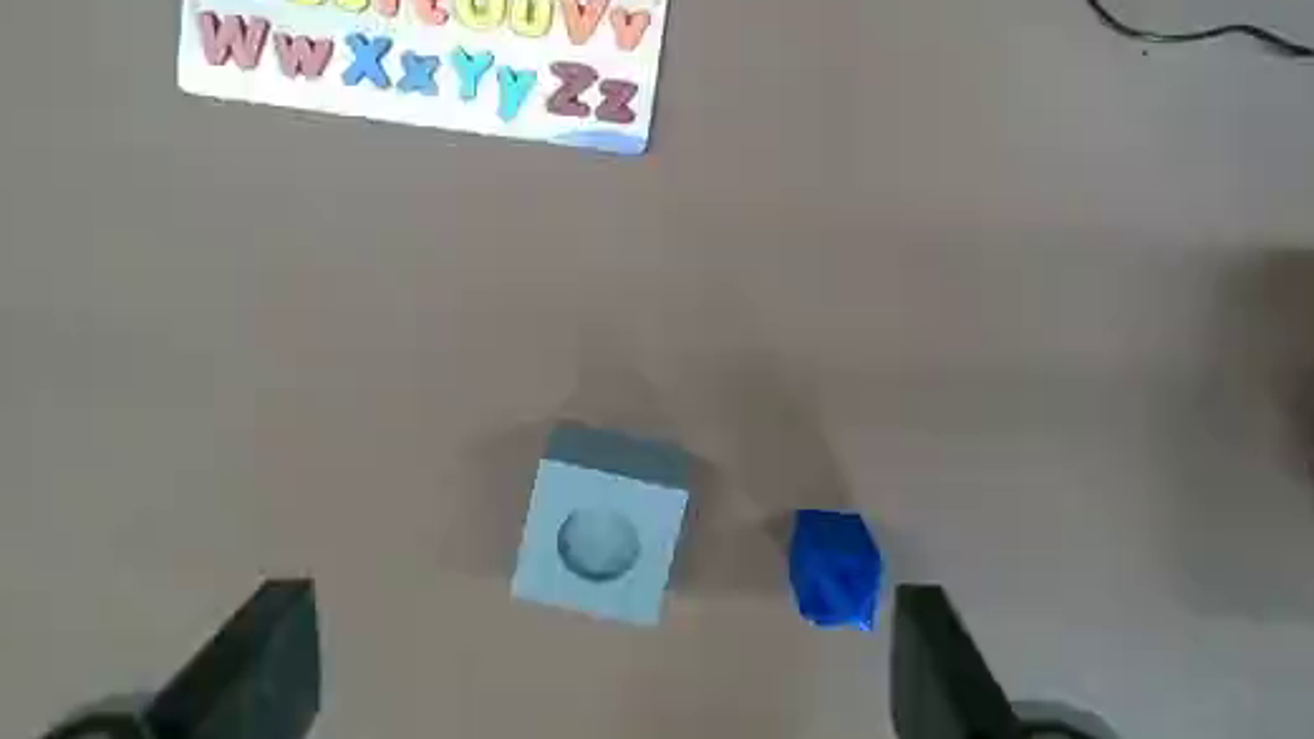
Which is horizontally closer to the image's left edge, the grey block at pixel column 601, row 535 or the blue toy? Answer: the grey block
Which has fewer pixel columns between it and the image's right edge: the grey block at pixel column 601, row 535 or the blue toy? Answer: the blue toy
